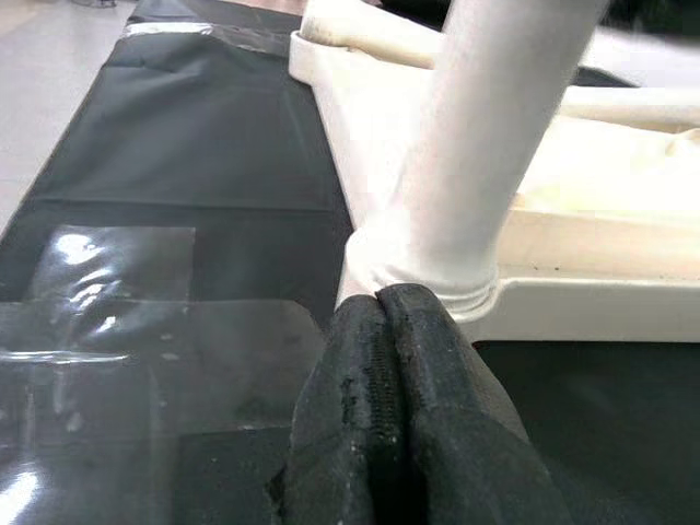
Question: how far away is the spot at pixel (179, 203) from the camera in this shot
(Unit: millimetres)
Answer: It's about 237 millimetres away.

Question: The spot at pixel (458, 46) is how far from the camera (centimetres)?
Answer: Depth: 12.4 centimetres.

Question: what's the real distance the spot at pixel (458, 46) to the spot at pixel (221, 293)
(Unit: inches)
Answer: Best guess: 5.3 inches.

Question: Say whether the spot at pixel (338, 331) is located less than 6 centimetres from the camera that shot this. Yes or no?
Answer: no

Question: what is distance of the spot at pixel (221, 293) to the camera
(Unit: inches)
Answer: Maybe 7.5 inches.

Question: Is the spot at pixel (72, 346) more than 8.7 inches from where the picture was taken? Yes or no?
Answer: no

